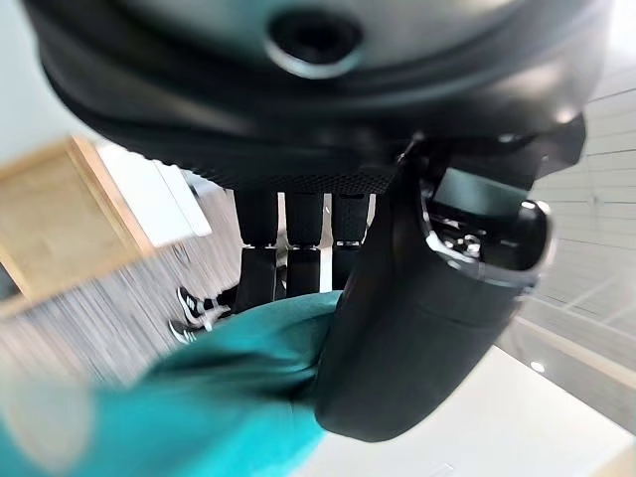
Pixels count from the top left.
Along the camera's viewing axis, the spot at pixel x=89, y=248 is 0.899 m out.
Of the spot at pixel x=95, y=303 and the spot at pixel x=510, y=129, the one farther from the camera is the spot at pixel x=95, y=303.
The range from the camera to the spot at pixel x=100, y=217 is 0.889 m.
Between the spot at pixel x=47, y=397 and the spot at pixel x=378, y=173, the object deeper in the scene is the spot at pixel x=47, y=397.
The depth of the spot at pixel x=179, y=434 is 0.100 m.
